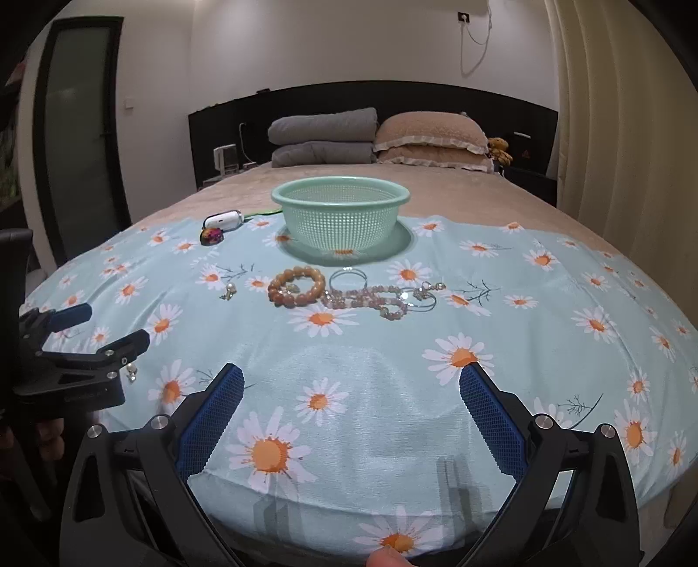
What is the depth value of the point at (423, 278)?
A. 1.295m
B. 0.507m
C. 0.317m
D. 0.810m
C.
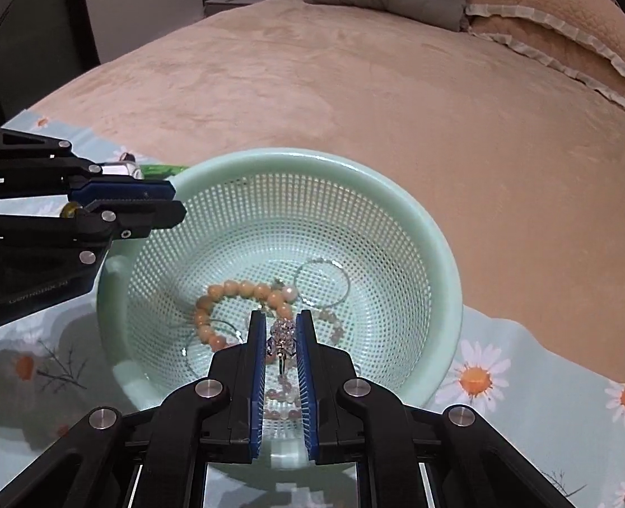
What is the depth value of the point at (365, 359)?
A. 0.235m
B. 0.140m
A.
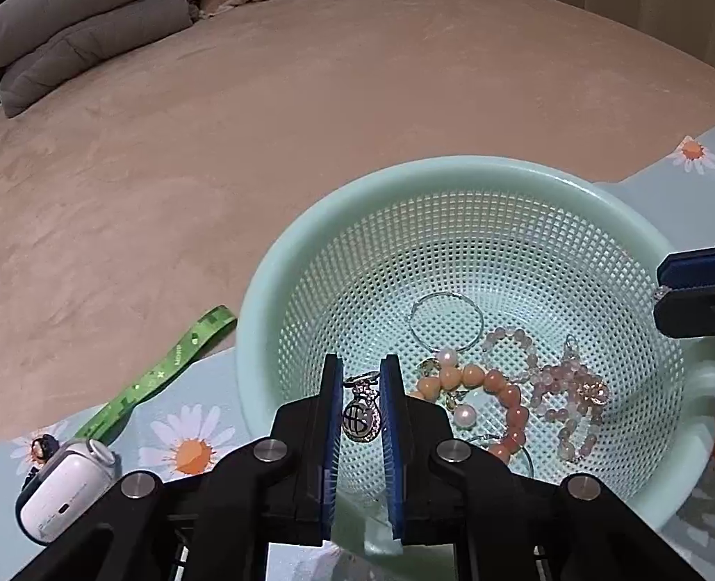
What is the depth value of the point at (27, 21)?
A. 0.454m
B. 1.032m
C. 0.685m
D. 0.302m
C.
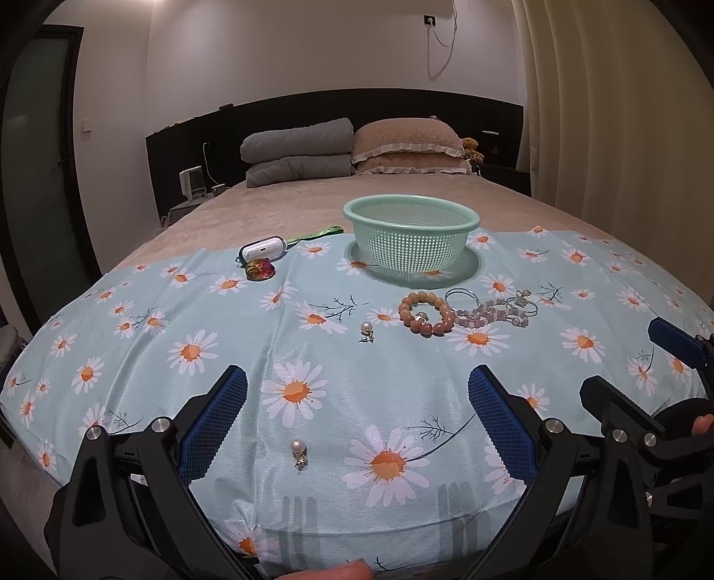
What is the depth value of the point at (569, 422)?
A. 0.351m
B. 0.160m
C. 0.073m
B.
